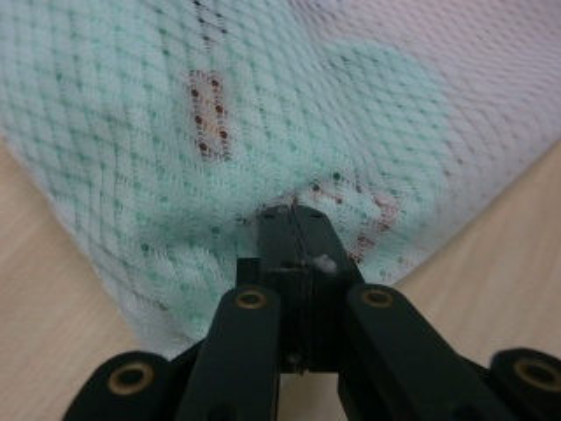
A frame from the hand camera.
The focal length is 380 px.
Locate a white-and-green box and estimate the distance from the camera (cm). I can't spot any white-and-green box.
What's the camera's distance to the mint cloth located at x=377, y=132? A rough figure will do. I'd estimate 16 centimeters.
